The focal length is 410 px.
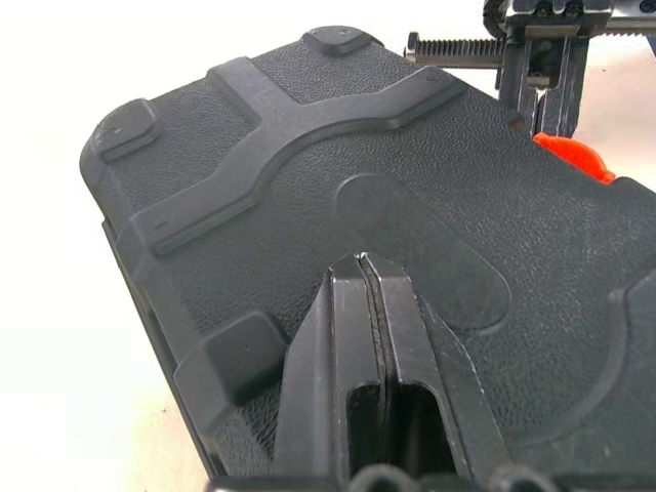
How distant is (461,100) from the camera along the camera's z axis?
0.487ft

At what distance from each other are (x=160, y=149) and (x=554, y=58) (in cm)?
15.5

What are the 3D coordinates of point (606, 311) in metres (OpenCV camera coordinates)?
(0.070, 0.015, 0.100)

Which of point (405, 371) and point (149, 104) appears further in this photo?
point (149, 104)

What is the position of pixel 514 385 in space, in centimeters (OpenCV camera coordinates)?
(4.3, 3.1, 9.2)

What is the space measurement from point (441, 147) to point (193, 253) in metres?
0.087

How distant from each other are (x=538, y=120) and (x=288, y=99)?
0.099 meters

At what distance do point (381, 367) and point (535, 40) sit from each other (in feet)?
0.508

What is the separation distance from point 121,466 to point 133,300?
0.052 m

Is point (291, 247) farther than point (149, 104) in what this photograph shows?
No

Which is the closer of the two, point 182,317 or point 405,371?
point 405,371

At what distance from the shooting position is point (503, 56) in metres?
0.161

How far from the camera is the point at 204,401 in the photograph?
9.5cm

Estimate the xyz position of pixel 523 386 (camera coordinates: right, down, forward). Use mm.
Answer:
(45, 31, 91)

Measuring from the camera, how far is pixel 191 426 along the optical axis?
99mm

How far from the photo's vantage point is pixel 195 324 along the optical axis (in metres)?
0.110

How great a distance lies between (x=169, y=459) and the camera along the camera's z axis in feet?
0.412

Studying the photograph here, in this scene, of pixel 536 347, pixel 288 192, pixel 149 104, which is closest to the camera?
pixel 536 347

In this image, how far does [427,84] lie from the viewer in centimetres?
15.4

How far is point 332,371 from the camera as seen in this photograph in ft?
0.199

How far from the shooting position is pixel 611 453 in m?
0.083

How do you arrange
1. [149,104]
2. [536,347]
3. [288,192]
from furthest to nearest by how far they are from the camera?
[149,104] → [288,192] → [536,347]

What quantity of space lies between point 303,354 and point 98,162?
12.9cm
